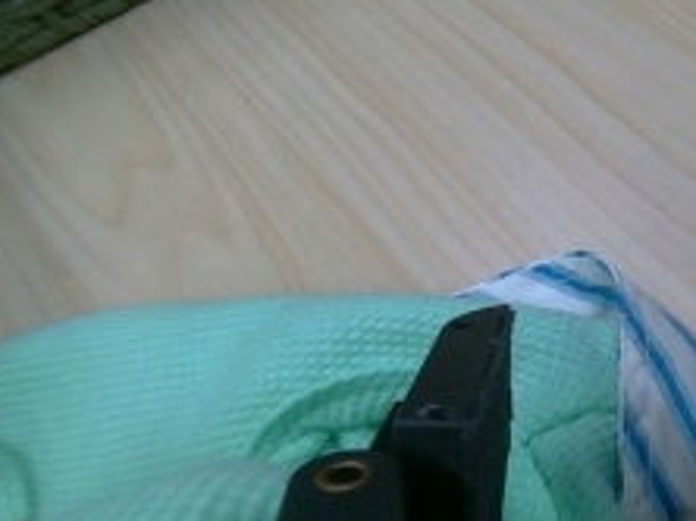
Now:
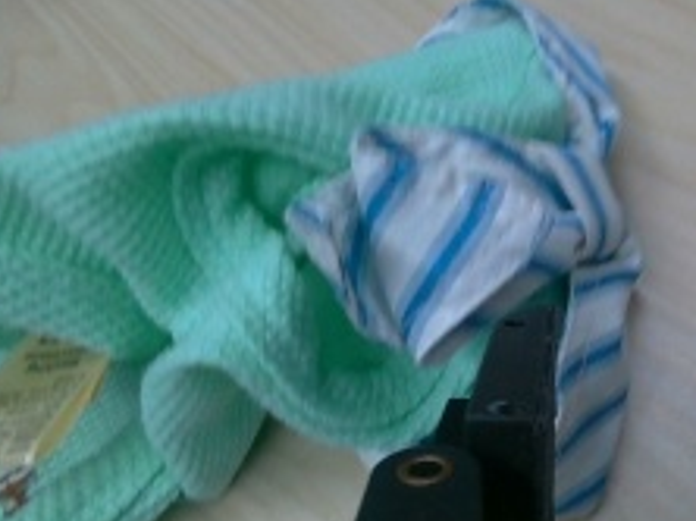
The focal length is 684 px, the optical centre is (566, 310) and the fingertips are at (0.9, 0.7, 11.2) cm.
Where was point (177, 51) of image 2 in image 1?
[299, 176]
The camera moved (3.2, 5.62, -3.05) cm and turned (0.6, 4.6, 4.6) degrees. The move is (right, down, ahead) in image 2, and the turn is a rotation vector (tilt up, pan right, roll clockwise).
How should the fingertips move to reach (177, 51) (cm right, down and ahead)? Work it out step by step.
Same point in image 1: (299, 176)
Lens distortion: small
With the camera's turn undone = (299, 176) rotated by (-0.6, -4.6, -4.6) degrees = (224, 204)
Shift in y = 204 - 51 = 153 px
Pixels from centre = 204 - 310 = -106 px
Depth = (focal length × move down - pixels from centre × move ahead) / shift = (684 × 5.62 - (-106) × (-3.05)) / 153 = (3844.08 - 323.3) / 153 = 3520.78 / 153 = 23.0 cm
Right of the camera ≈ -13.2 cm
Down from the camera ≈ -8.8 cm
Offset = (right, down, depth) - fingertips = (-13.2, -8.8, 23.0) - (0.9, 0.7, 11.2) = (-14.1, -9.5, 11.8) cm
Would closing now pinch that exact spot? no
